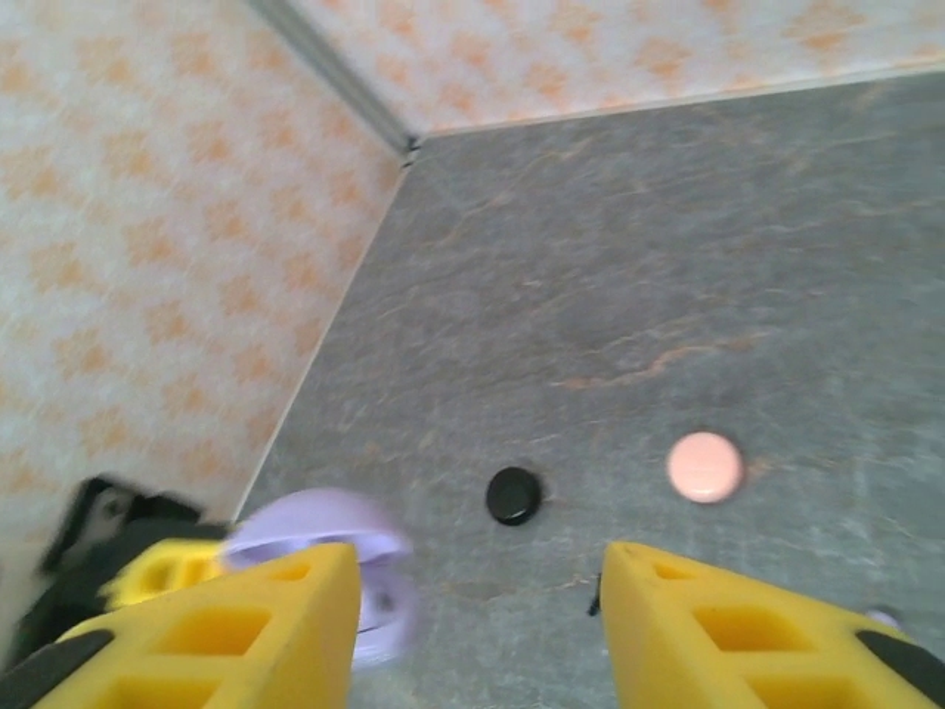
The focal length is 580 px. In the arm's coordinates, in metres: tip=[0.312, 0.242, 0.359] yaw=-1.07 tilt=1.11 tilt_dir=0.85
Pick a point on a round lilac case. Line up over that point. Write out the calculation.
Round lilac case: pixel (319, 516)
Going straight down, the gripper lands at: (812, 664)
Offset right in the image ≈ -0.061 m
Offset up in the image ≈ 0.021 m
Image right, in the arm's axes = (cos(yaw), sin(yaw)) = (cos(-1.07), sin(-1.07)) = (0.480, -0.877)
Image up, in the arm's axes = (-sin(yaw), cos(yaw)) = (0.877, 0.480)
Move = offset right × image right + offset up × image up = -0.061 × (0.480, -0.877) + 0.021 × (0.877, 0.480) = (-0.011, 0.064) m
New position = tip + move = (0.312, 0.242) + (-0.011, 0.064) = (0.301, 0.306) m
Length of the move = √((-0.011)² + 0.064²) = 0.065 m
Lined up before the move (within 0.02 m)? 0.065 ≥ 0.02, so no
